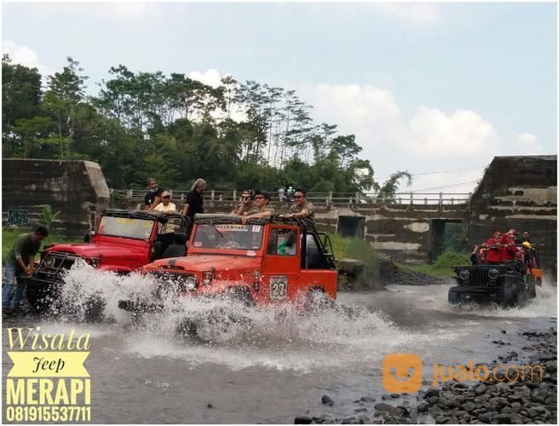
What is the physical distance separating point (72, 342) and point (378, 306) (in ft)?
33.0

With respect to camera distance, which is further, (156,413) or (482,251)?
(482,251)

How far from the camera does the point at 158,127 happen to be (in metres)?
72.9

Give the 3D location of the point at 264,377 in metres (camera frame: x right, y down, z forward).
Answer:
(-0.18, 2.00, 8.30)

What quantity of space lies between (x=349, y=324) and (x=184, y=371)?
405cm

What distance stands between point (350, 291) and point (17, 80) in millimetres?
49343

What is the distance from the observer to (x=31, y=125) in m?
55.5

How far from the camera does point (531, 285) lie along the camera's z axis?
18.2m

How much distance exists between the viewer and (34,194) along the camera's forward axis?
100 ft

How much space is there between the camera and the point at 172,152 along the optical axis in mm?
58969

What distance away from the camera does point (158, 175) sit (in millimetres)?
58406

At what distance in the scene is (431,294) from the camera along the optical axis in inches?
912

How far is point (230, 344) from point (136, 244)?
3.67m

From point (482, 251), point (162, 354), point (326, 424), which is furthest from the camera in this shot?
point (482, 251)

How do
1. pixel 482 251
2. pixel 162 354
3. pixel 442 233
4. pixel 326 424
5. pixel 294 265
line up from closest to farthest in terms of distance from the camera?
pixel 326 424 < pixel 162 354 < pixel 294 265 < pixel 482 251 < pixel 442 233

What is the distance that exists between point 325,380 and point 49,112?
56.4m

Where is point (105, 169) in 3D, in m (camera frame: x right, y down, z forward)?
(-14.96, -3.77, 58.47)

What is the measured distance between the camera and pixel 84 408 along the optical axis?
671cm

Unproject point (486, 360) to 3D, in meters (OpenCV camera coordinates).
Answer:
(3.17, 2.27, 10.44)

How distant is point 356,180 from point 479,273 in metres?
46.1

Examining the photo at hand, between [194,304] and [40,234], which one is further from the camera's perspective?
[40,234]

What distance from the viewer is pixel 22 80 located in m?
62.2
